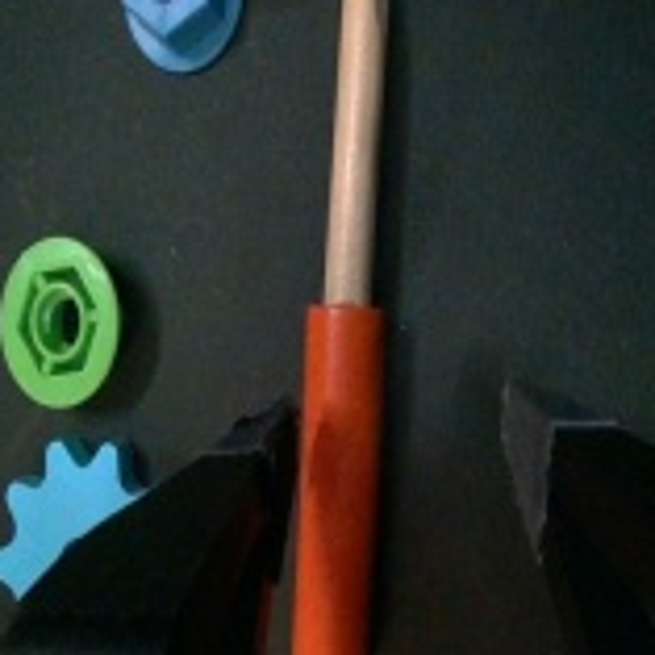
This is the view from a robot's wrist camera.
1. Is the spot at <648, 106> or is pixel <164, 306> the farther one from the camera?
Pixel <164, 306>
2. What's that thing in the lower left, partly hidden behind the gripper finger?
It looks like a light blue toy gear with rounded teeth.
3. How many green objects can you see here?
Just one.
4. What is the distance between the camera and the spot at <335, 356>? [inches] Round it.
Approx. 6 inches
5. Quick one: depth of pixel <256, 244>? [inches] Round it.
Approx. 7 inches
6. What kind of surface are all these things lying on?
They are lying on a plain, dark, nearly black surface.
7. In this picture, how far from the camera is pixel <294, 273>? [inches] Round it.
Approx. 6 inches
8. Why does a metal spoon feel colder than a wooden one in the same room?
Metal conducts heat away from your hand faster than wood does, so it feels colder even at the same temperature.
